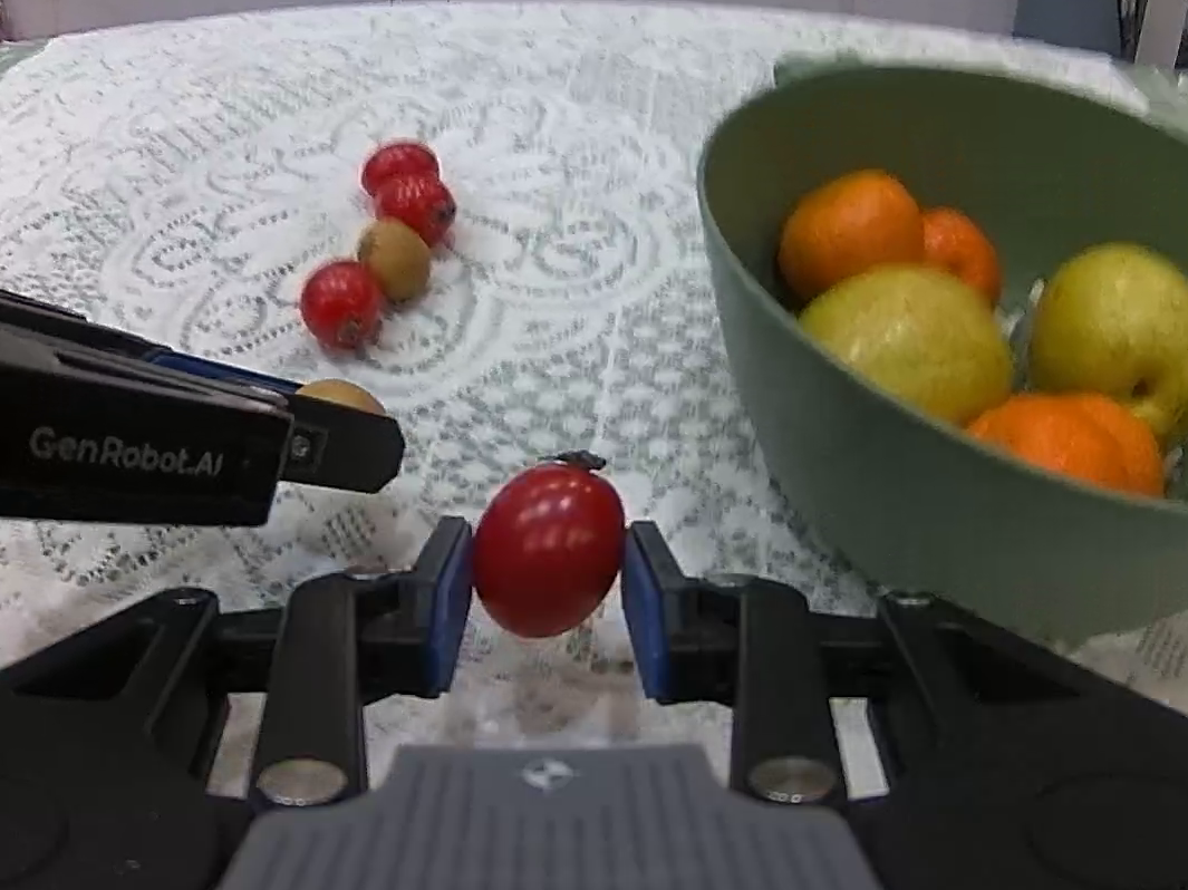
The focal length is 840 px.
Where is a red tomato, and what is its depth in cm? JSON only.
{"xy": [547, 548], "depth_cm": 13.4}
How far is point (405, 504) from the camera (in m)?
0.23
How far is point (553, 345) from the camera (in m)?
0.28
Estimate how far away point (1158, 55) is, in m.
1.33
